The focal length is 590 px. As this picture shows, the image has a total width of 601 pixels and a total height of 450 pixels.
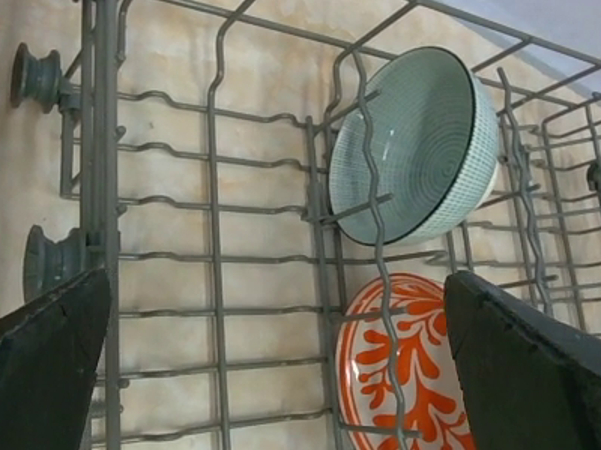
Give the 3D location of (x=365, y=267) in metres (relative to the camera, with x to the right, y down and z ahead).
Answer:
(0.041, 0.027, 0.380)

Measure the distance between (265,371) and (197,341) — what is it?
4.4 centimetres

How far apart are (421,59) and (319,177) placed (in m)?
0.10

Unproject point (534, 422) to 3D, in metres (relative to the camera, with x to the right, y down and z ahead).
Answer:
(0.039, 0.033, 0.099)

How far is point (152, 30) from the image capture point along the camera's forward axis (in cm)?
33.0

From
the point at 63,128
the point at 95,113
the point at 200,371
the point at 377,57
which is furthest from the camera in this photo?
the point at 377,57

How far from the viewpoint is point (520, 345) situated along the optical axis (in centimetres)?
10.4

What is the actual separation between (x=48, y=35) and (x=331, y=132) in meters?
0.18

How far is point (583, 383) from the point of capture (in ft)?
0.28

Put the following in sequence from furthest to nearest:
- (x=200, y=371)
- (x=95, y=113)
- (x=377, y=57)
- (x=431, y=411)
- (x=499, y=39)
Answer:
(x=499, y=39), (x=377, y=57), (x=431, y=411), (x=200, y=371), (x=95, y=113)

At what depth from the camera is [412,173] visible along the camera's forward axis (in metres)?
0.35

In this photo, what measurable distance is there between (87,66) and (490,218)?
328 mm

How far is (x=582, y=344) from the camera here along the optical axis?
0.320 ft

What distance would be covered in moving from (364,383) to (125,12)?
0.797 ft

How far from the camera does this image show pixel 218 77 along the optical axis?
329mm

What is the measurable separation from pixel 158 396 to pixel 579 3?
1.592 ft

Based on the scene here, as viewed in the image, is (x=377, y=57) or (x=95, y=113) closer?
(x=95, y=113)

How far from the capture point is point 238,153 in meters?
0.34

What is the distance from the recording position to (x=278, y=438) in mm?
321

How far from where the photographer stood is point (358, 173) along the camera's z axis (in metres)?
0.36

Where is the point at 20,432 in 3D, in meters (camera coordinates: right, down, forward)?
(-0.048, 0.036, 0.099)

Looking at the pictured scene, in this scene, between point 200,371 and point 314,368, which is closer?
point 200,371

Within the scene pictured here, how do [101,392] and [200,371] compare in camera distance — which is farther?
[200,371]
